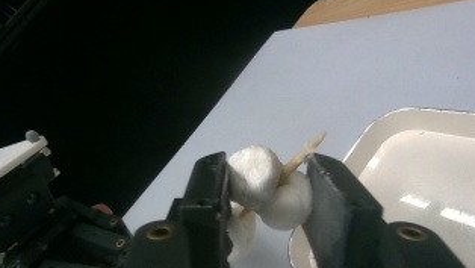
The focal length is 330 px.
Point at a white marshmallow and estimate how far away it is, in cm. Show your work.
Position in the image: (285, 212)
Endpoints: (274, 228), (309, 180)
Size in the image = √((309 - 274)² + (228 - 180)²) = 59 px
Physical size ≈ 1.9 cm
Depth = focal length · physical size / size in the image = 330 · 1.9 / 59 = 10.6 cm
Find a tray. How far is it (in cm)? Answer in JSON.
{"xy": [454, 167], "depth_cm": 21.3}
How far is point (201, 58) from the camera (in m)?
1.129
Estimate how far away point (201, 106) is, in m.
1.180
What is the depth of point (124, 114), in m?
1.074
